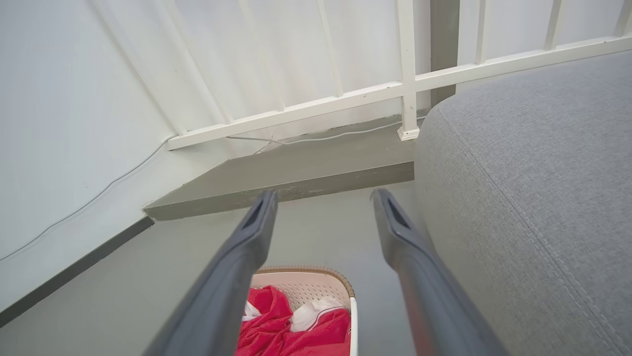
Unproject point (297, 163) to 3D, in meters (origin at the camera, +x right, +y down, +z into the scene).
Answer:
(-0.066, -0.044, 0.864)

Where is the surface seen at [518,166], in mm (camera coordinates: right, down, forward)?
(212, -9, 249)

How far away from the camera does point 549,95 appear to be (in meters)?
0.299

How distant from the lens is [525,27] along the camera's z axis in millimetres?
653

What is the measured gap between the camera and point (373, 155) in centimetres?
77.9

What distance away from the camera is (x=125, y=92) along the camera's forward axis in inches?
29.57

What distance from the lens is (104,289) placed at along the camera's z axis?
0.728 meters

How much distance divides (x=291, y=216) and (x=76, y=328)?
26.60 inches

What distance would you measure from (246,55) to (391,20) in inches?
20.63

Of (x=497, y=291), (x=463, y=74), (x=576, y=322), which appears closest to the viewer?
(x=576, y=322)

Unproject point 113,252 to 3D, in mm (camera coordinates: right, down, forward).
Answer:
(-739, 282, 860)

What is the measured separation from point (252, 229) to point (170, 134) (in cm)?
95.7

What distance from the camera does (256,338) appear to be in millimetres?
412

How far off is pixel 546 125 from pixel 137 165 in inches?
41.80

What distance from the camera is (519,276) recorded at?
7.97 inches

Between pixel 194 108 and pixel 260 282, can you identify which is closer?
pixel 260 282

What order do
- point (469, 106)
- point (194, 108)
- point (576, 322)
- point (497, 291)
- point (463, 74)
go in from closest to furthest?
point (576, 322), point (497, 291), point (469, 106), point (463, 74), point (194, 108)

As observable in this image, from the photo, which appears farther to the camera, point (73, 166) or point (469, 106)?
point (73, 166)

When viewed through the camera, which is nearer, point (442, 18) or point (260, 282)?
point (260, 282)

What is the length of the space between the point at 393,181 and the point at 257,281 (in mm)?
488

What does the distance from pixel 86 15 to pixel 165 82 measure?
252 millimetres

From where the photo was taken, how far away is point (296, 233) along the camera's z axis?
69.9cm

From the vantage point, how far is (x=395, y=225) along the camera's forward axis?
86 millimetres
